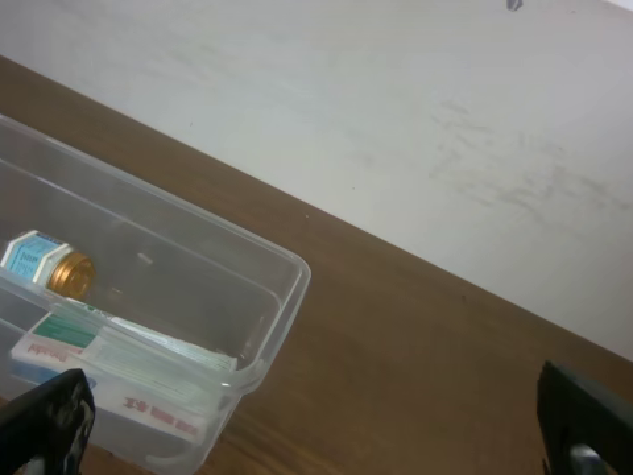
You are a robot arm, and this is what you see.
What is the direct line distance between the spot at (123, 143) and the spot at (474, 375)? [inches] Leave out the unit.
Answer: 20.7
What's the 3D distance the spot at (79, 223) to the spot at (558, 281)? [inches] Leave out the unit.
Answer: 23.1
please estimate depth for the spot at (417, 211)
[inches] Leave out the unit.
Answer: 24.0
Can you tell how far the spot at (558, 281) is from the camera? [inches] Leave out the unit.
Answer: 23.5
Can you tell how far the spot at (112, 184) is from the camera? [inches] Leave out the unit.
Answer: 11.7
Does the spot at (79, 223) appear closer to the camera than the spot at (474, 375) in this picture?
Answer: yes
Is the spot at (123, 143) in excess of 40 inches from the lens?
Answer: no
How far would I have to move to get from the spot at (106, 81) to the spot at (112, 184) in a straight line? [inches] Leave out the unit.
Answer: 17.7
